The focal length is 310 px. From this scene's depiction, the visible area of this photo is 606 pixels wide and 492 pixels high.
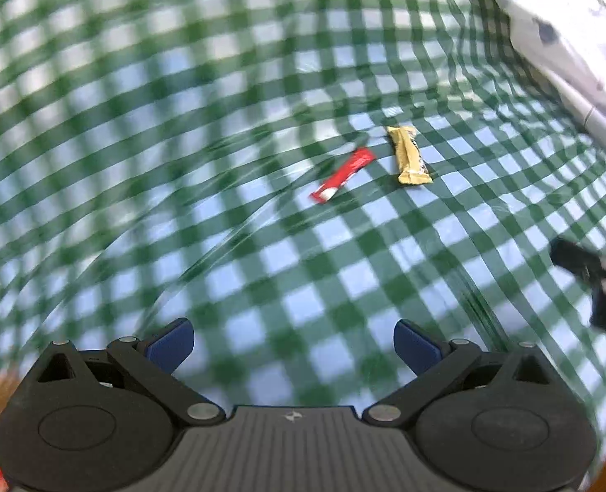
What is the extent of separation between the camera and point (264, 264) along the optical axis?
0.303m

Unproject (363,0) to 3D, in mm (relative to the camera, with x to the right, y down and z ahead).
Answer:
(90, -357, 337)

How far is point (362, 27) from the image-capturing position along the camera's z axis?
362mm

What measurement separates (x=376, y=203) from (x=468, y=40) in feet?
1.414

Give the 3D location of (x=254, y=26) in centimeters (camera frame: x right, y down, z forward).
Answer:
(-5.8, -27.3, 31.1)

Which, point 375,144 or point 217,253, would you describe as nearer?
point 217,253

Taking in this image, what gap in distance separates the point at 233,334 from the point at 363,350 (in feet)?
0.383

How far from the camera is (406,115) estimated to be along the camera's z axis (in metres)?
0.408

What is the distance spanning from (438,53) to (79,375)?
1.923ft

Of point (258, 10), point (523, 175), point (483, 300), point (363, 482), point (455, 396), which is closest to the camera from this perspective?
point (363, 482)

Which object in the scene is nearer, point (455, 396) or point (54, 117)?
point (455, 396)

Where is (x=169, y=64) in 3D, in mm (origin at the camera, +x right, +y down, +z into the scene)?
(-158, -217, 298)

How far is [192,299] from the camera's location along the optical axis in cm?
28.8

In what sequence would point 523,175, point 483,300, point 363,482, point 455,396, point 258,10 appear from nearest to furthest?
1. point 363,482
2. point 455,396
3. point 483,300
4. point 258,10
5. point 523,175

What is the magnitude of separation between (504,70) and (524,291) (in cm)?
50.7

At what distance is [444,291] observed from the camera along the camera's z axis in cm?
27.3

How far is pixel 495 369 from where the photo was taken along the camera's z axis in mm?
78

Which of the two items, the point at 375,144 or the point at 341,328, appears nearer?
the point at 341,328

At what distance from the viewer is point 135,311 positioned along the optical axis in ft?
0.925

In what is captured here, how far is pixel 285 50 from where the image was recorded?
1.124ft

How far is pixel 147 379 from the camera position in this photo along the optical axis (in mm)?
68

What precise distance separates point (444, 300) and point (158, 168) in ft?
1.153

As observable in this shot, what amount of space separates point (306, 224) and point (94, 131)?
28.8 cm
